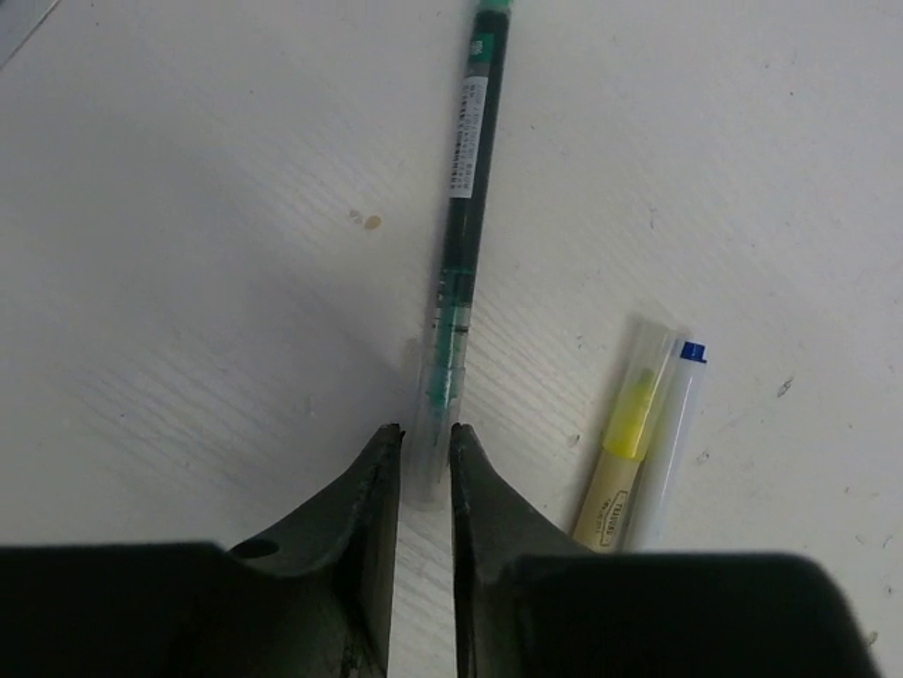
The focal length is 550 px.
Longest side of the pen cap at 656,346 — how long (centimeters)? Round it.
Roughly 4 cm
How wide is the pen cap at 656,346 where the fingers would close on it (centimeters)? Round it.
Roughly 1 cm
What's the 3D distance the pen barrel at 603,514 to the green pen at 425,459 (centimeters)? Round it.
Roughly 5 cm
